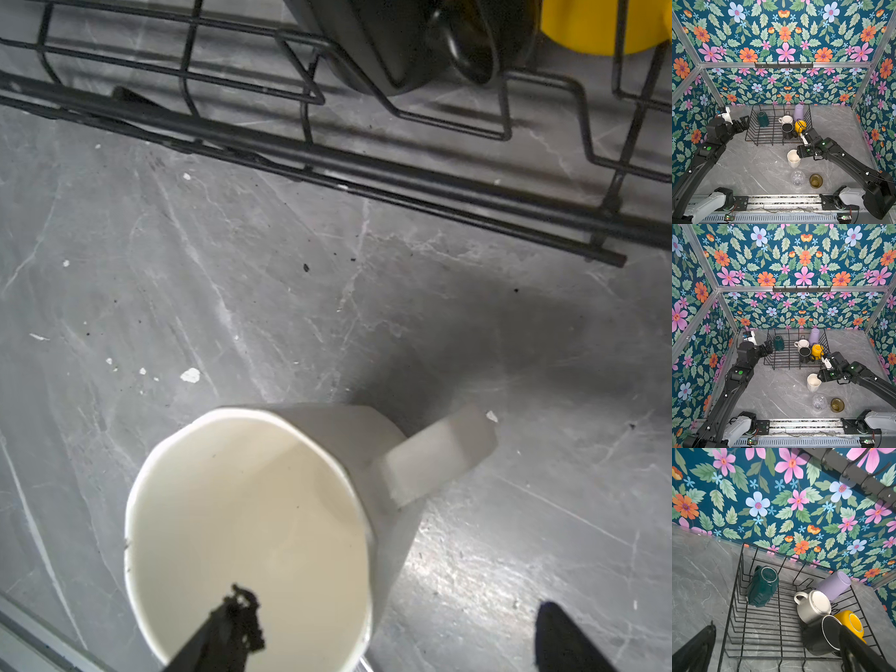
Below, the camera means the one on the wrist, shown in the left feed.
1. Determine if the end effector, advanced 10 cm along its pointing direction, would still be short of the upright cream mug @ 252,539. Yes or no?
no
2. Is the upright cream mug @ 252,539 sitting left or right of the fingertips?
left
